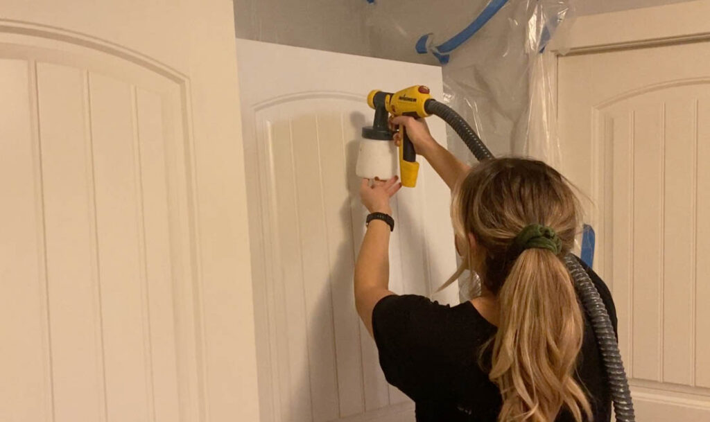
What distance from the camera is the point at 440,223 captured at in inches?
56.5

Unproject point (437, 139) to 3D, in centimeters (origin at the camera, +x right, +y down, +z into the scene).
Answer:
(20, -17, 144)

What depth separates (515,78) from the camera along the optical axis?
63.7 inches

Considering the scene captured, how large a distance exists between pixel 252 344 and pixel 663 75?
4.20 ft

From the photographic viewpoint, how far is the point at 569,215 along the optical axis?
92cm

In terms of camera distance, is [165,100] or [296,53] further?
[296,53]

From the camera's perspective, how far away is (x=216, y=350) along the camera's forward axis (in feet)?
2.89

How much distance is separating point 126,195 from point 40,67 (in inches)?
7.4

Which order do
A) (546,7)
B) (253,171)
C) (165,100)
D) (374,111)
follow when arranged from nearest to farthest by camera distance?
1. (165,100)
2. (253,171)
3. (374,111)
4. (546,7)

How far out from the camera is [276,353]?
1145mm

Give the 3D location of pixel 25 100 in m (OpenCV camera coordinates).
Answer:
(-0.40, -0.14, 0.72)

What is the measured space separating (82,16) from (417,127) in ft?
2.14

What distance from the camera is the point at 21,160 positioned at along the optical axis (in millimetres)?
717

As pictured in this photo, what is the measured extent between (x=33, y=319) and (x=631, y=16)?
4.91ft

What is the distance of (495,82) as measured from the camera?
1652 mm

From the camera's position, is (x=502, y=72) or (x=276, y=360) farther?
(x=502, y=72)

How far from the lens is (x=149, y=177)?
0.83m

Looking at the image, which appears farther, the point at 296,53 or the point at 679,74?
the point at 679,74

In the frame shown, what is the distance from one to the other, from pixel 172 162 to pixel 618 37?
1.23 m

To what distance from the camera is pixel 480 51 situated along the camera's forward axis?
5.47ft

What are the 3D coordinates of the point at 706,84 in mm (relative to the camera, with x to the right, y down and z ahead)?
(892, -320, 1499)

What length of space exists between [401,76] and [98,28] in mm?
756

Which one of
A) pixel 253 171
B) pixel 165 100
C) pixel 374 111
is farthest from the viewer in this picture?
pixel 374 111
